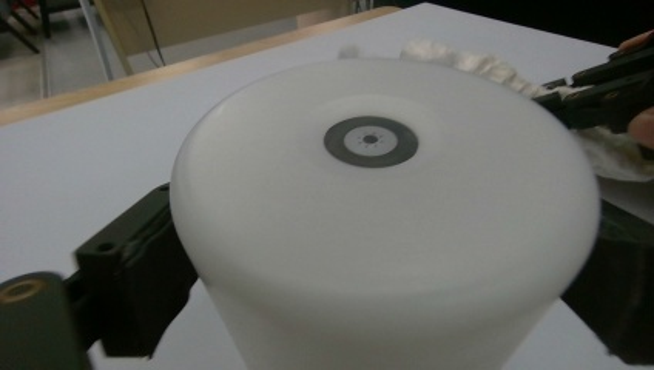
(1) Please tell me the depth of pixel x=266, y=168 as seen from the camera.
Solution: 6.4 cm
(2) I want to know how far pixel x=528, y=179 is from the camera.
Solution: 5.8 cm
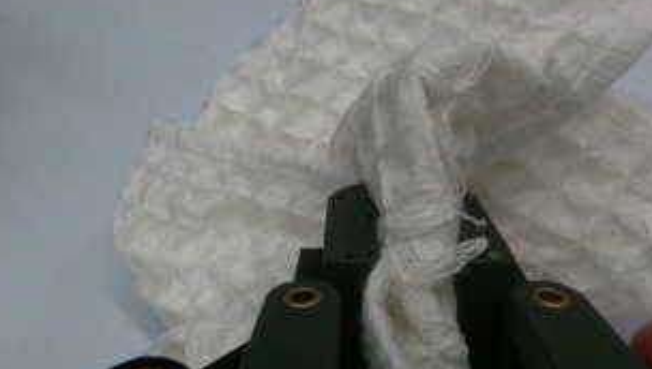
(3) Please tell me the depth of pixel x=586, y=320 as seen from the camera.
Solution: 6.3 cm
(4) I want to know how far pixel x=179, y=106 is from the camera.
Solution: 22.4 cm
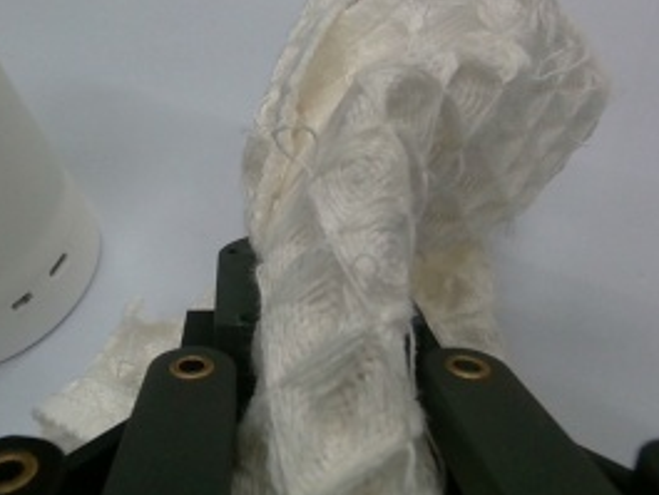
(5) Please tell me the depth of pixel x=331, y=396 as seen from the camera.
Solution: 7.1 cm
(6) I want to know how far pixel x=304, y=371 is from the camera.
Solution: 7.2 cm
